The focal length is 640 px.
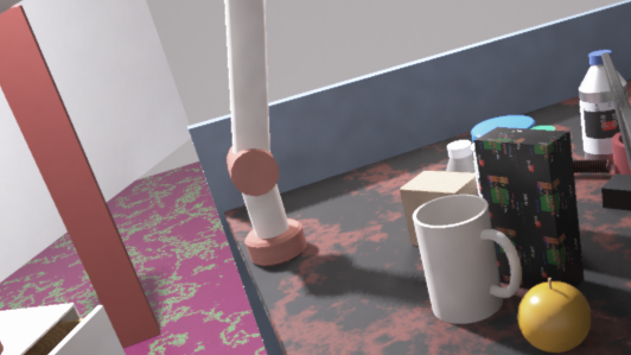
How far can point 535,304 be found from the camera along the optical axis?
52.9 cm

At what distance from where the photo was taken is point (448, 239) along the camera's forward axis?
0.59 m

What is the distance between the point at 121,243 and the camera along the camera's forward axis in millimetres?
2572

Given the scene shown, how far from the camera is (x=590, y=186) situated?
838 millimetres

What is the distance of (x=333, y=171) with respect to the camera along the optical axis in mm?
1144

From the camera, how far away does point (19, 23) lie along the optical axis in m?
2.31

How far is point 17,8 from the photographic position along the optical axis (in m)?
2.29

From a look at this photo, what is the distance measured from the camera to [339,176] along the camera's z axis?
3.726ft

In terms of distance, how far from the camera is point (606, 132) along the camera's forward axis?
878mm

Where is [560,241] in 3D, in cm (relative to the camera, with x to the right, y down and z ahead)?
(23.7, 6.1, 59.6)
